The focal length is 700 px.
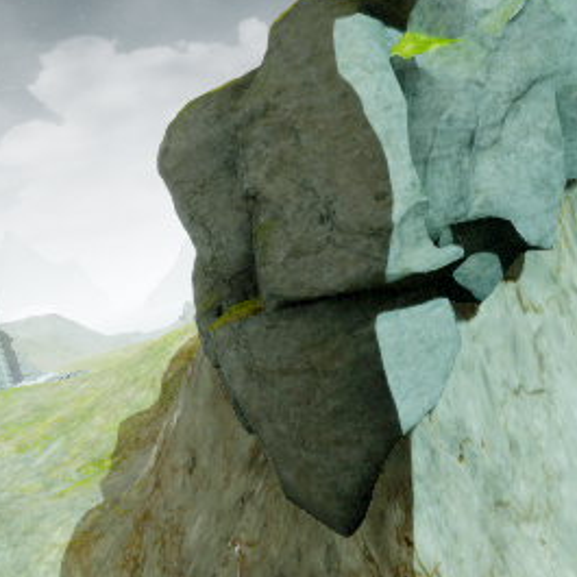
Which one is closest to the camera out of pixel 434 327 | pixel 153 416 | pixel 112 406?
pixel 434 327

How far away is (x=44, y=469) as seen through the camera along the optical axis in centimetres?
2933

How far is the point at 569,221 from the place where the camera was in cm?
1397

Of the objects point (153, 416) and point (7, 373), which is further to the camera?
point (7, 373)

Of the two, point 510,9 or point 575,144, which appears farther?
point 575,144

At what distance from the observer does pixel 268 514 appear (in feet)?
53.3

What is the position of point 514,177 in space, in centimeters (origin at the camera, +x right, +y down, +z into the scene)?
(453, -222, 1343)

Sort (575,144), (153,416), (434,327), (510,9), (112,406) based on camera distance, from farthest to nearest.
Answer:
(112,406)
(153,416)
(434,327)
(575,144)
(510,9)

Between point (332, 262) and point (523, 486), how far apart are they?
5958 millimetres

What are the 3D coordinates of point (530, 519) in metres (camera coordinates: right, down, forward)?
(4.84, 4.55, 13.82)

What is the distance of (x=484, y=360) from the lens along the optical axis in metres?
14.9

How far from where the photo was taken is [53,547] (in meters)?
21.6

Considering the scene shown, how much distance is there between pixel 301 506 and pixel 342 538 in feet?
3.76

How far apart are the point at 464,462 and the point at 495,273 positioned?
13.3 feet

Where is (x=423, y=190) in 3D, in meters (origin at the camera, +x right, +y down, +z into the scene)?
(2.74, -1.98, 13.68)

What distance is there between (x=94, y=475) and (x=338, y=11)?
1975 cm

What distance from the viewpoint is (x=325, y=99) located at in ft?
47.3

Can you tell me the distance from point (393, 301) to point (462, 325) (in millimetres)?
1701

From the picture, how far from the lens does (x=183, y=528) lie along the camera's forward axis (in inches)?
743

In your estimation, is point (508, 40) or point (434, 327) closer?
point (508, 40)

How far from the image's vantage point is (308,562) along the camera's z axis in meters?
15.6

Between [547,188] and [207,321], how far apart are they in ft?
26.7

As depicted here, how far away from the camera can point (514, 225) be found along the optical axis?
13.7 metres
